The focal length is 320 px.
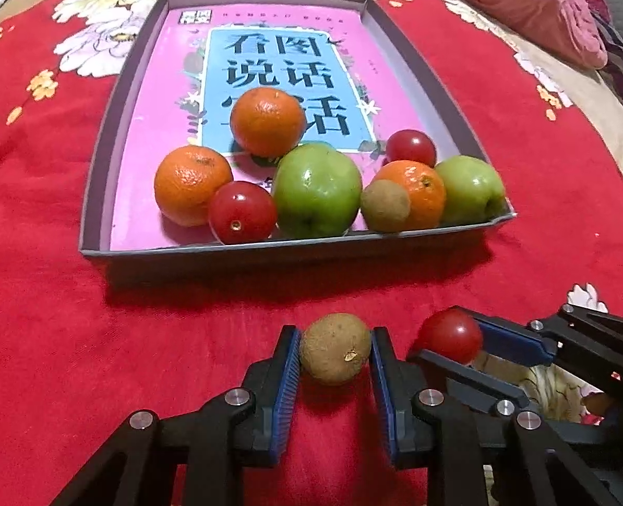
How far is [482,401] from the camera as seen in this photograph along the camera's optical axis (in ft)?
0.333

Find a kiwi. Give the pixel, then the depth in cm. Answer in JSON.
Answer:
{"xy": [335, 349], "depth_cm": 10.6}

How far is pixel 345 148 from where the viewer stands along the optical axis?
0.648 ft

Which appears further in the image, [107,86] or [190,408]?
[107,86]

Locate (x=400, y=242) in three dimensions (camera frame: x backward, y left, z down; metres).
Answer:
(-0.149, -0.042, -0.005)

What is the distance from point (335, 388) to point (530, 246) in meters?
0.170

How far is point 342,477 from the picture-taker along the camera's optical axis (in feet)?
0.396

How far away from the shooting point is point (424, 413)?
0.235ft

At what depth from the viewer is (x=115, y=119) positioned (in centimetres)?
15.0

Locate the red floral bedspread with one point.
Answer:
(32, 313)

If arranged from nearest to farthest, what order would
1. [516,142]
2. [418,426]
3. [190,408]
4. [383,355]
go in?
[418,426] → [383,355] → [190,408] → [516,142]

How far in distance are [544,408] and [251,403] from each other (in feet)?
0.586

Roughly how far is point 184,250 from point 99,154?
0.251 feet

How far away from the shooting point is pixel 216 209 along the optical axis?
0.403 feet

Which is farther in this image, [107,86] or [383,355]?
[107,86]

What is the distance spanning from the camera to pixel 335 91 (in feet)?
0.727

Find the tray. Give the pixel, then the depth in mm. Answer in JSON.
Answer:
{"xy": [99, 168], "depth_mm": 132}

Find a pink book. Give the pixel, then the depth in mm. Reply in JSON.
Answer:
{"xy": [162, 94], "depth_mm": 189}

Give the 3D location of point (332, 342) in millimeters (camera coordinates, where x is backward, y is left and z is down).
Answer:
(-107, -7, 31)

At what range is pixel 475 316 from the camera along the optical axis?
0.454 ft

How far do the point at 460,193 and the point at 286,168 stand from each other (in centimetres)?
9.3
